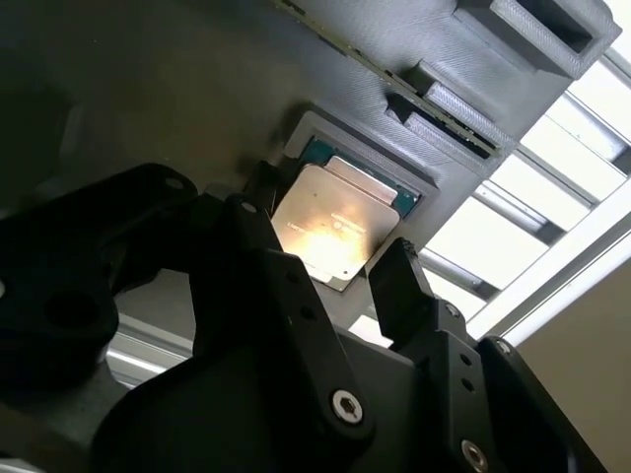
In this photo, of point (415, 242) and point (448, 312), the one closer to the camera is point (448, 312).
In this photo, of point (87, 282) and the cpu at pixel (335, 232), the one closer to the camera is point (87, 282).
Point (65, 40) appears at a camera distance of 12 cm.
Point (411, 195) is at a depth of 14 cm.
